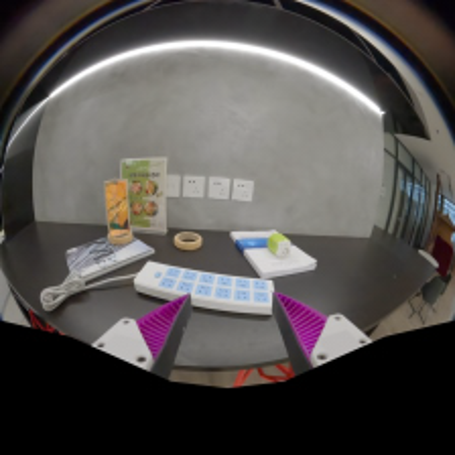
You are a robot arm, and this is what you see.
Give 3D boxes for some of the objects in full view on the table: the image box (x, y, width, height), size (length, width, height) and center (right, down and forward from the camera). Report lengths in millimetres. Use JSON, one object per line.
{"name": "white power strip", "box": [134, 262, 140, 53], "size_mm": [313, 87, 38], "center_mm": [-55, 144, 384]}

